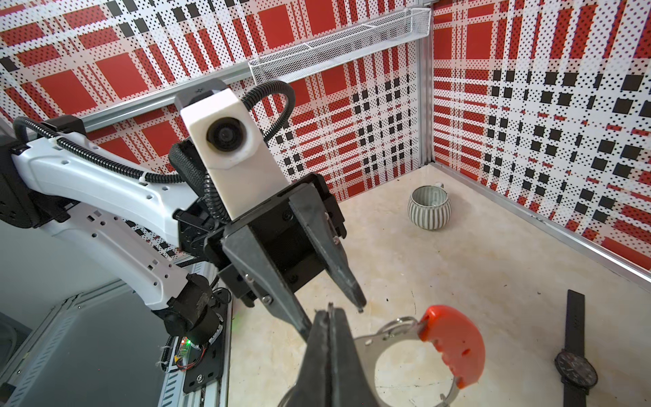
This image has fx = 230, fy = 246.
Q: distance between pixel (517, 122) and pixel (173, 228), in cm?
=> Approximately 70.9 cm.
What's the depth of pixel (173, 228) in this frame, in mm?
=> 272 mm or so.
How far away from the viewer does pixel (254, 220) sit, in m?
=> Estimated at 0.160 m.
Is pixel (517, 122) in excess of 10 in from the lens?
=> yep
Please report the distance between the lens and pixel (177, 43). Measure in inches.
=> Roughly 20.1 in from the viewpoint.
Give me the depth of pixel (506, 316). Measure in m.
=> 0.391 m or so.
